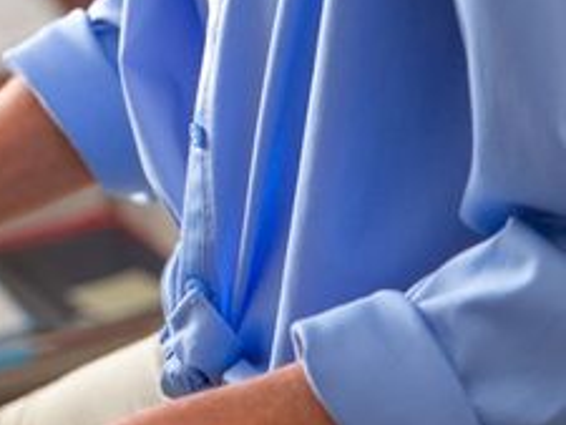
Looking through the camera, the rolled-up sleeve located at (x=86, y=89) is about 2.8 metres away.
